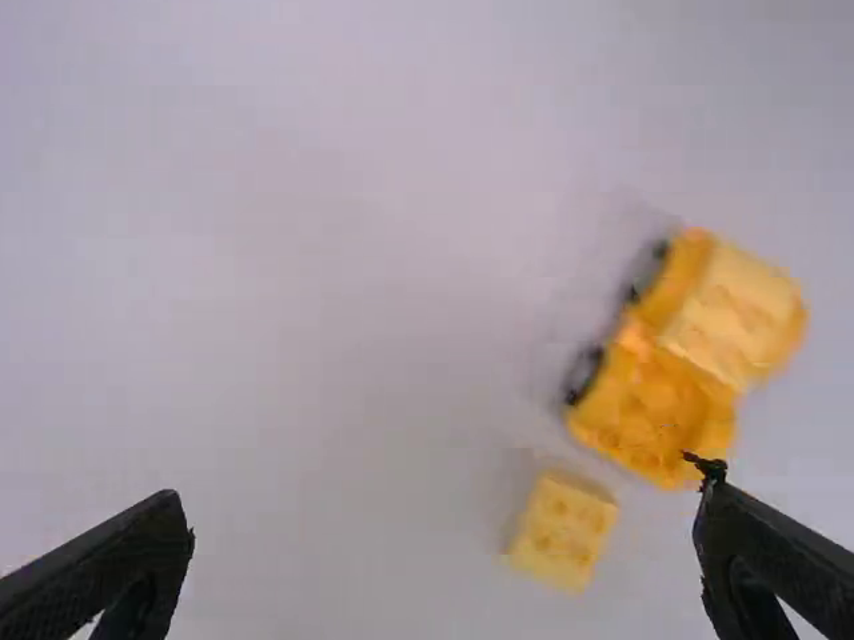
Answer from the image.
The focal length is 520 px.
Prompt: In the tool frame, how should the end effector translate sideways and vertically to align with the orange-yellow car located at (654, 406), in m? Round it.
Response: 0.08 metres right / 0.04 metres down

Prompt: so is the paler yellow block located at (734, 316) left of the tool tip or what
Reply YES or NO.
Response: NO

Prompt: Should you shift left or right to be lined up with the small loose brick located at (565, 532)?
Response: right

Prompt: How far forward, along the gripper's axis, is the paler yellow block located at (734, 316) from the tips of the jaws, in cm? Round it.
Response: approximately 9 centimetres

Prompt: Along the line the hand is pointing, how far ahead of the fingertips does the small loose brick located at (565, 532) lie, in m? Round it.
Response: approximately 0.08 metres

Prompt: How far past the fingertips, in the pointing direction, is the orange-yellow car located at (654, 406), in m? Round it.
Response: approximately 0.09 metres

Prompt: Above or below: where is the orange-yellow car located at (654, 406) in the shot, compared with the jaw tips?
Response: above

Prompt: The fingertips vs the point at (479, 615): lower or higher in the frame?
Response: higher

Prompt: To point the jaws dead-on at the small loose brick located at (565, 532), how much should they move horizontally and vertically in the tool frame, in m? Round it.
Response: 0.05 metres right / 0.09 metres down

